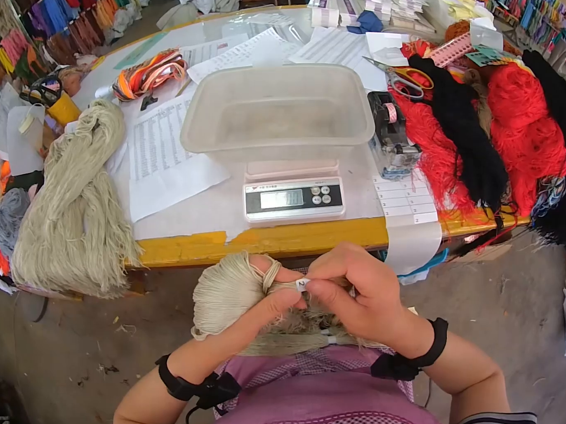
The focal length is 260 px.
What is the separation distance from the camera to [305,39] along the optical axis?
61.1cm

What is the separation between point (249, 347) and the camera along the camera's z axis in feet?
1.43

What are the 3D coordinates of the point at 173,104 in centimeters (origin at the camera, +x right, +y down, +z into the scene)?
(-25.7, -25.3, 51.9)

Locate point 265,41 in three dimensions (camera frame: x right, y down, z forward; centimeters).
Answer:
(-5.4, -49.5, 61.4)

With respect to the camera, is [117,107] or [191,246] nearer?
[191,246]

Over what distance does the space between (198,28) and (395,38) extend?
69.2 cm

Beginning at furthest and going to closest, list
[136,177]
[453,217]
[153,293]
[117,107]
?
[153,293]
[117,107]
[136,177]
[453,217]

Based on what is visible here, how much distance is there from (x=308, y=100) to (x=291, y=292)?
360 mm

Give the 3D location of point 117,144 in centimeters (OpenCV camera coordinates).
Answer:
(-37.7, -15.6, 47.5)

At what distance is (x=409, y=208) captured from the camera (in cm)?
37.5

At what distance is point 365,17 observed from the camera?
619 mm

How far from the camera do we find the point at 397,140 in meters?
0.39

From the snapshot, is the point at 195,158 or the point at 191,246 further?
the point at 195,158

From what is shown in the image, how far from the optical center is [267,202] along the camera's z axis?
376mm

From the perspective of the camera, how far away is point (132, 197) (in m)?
0.43

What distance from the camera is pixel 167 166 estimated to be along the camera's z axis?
0.45 metres

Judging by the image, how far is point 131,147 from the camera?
0.48 metres

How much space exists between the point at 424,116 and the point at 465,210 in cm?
21.7

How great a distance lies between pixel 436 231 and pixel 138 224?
0.52 m

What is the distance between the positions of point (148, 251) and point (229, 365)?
0.892ft

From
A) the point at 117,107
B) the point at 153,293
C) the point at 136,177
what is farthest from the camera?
the point at 153,293

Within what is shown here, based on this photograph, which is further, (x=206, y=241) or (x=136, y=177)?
(x=136, y=177)

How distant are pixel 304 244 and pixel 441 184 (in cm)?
27.7
